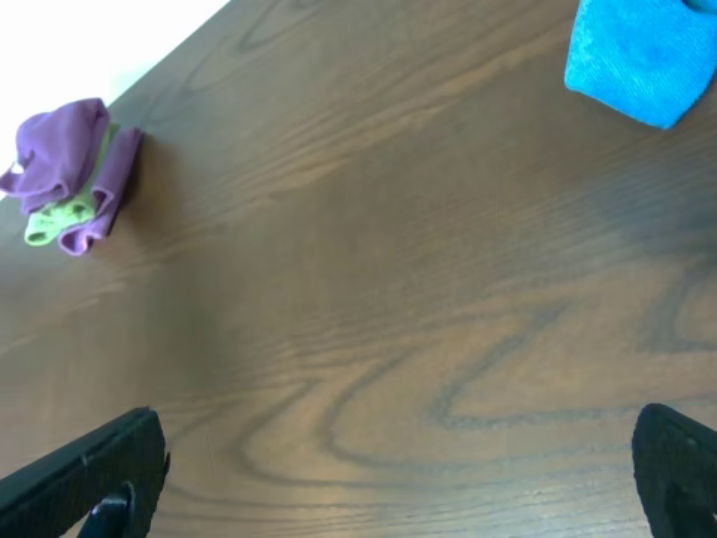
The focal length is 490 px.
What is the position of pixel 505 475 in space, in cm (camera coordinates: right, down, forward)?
(8.5, 12.0, 27.5)

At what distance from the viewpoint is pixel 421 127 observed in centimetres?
38.6

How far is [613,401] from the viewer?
251 mm

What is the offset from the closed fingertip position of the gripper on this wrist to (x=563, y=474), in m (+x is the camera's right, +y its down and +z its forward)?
(0.106, 0.078, 0.162)

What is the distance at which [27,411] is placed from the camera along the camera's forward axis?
2.169 ft

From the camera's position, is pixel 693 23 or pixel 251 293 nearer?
pixel 693 23

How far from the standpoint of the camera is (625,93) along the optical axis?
27.2 cm

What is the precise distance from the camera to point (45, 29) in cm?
69.7

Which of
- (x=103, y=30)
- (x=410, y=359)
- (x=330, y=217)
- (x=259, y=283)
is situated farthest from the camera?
(x=103, y=30)

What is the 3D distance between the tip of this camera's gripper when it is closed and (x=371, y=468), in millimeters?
256

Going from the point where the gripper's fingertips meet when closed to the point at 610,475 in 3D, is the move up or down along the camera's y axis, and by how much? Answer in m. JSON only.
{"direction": "down", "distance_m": 0.073}

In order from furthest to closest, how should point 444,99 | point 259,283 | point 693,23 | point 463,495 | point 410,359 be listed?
point 259,283 > point 444,99 > point 410,359 > point 463,495 > point 693,23

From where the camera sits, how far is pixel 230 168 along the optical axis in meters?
0.53

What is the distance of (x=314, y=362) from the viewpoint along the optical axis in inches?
15.20

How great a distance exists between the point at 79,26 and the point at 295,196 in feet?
1.59

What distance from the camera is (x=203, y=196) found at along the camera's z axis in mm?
550

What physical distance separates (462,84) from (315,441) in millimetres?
296

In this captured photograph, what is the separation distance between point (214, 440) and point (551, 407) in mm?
294

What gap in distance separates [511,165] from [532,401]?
15.7 cm

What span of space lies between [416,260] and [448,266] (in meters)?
0.03

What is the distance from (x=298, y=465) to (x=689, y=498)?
1.075 feet

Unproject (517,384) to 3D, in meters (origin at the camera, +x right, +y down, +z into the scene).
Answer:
(0.096, 0.070, 0.285)

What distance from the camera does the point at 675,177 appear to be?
0.858 ft

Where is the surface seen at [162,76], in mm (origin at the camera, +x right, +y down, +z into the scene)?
(-279, -275, 709)

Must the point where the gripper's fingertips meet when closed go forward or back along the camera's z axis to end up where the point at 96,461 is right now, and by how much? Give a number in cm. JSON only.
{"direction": "back", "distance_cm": 1.7}

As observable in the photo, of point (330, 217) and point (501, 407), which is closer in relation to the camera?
point (501, 407)

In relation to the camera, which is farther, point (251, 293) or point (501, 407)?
point (251, 293)
